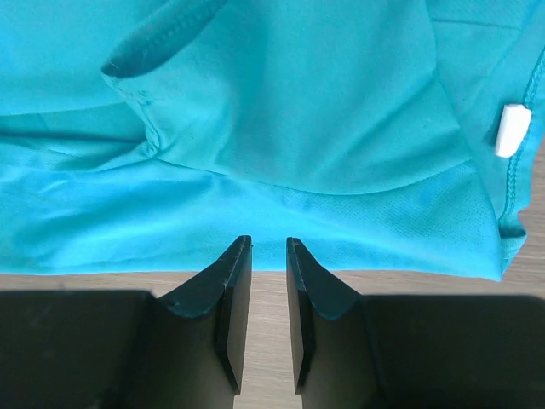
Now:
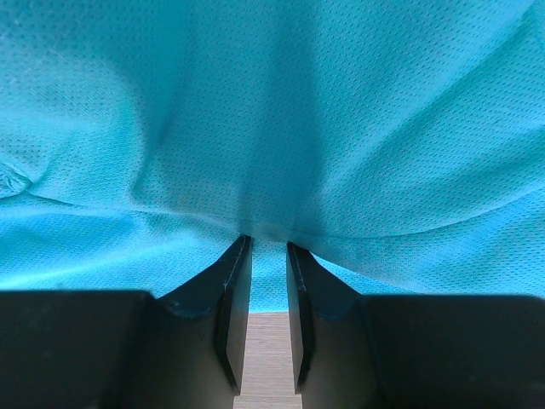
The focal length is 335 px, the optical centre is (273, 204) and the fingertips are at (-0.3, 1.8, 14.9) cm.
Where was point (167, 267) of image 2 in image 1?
[224, 222]
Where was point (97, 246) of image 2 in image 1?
[182, 202]
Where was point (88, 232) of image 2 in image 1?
[179, 190]
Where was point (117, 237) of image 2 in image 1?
[197, 195]
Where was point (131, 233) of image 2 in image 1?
[207, 191]
